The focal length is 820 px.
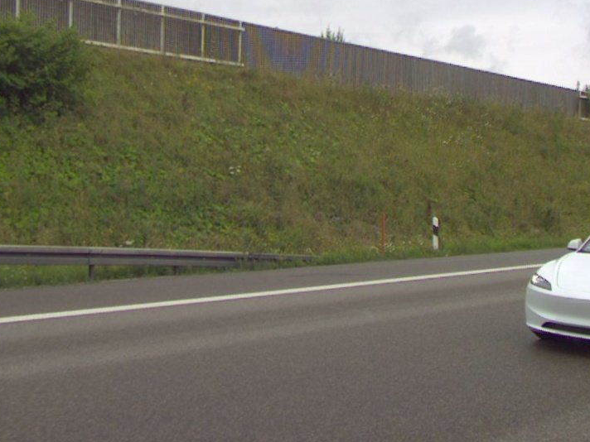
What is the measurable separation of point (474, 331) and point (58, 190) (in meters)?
12.1

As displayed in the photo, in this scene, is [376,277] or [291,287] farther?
[376,277]

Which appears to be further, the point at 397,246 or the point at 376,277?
the point at 397,246

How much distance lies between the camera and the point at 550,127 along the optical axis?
4798cm

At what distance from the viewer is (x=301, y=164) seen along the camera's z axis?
2707 cm

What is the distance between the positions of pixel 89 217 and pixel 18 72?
5.24 meters

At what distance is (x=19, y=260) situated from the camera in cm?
1336

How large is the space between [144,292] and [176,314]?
2375mm

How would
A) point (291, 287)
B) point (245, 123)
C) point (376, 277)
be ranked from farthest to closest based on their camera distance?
point (245, 123) > point (376, 277) > point (291, 287)

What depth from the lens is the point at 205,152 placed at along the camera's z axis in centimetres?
2469

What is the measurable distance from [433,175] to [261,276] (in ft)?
63.3

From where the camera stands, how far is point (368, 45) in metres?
40.3

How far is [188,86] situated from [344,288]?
15.2 metres

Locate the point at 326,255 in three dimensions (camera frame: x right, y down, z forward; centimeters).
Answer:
(67, 75, 1906)

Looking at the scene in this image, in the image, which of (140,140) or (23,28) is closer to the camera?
(23,28)

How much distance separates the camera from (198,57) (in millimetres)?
31865

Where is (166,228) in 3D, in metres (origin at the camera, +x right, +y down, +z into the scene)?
(-3.10, 0.16, 19.47)

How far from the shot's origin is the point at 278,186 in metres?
25.1

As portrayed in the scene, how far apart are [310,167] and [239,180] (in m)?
3.82

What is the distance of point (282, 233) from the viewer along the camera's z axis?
2211 cm

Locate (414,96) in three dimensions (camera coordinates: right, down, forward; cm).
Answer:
(561, -576, 4032)

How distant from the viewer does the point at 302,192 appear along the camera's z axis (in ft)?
84.4

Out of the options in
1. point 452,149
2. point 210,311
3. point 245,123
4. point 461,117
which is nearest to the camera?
point 210,311
